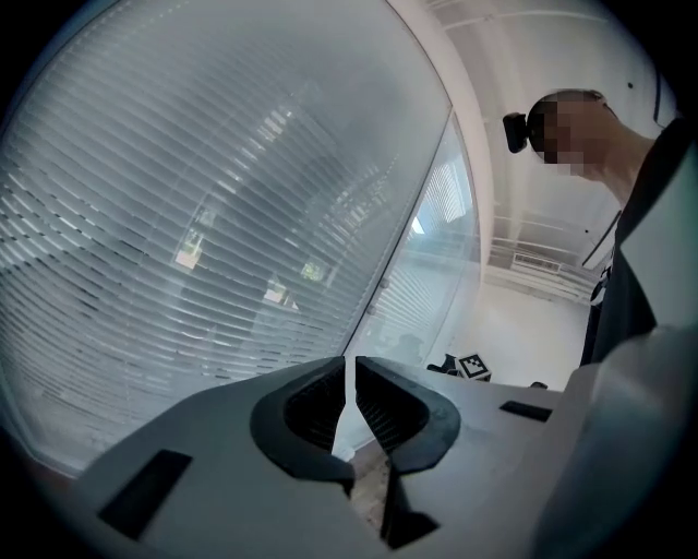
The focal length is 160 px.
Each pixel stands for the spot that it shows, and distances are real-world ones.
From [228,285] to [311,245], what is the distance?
7.50 inches

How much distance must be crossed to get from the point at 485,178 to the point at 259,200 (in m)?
2.260

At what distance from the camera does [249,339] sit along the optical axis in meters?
0.320

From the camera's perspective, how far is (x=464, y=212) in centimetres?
98.8

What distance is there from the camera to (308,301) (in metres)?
0.394

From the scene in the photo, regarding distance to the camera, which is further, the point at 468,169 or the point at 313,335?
the point at 468,169

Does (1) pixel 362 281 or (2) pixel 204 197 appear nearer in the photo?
(2) pixel 204 197

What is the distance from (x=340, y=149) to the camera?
0.330m

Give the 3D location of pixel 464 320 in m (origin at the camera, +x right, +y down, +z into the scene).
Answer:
(1.716, 0.637, 2.119)

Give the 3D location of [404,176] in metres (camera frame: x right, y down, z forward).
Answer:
(0.186, -0.341, 0.488)

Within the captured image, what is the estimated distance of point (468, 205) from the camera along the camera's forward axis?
104.0cm

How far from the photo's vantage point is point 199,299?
240 millimetres

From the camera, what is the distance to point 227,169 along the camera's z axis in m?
0.215

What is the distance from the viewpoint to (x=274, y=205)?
28.7cm

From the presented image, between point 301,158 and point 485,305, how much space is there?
3.698 metres

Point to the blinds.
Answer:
[197,219]

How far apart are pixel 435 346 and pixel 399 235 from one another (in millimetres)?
1271

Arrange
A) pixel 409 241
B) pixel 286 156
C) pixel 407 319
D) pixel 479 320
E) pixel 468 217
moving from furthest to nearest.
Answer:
pixel 479 320
pixel 468 217
pixel 407 319
pixel 409 241
pixel 286 156
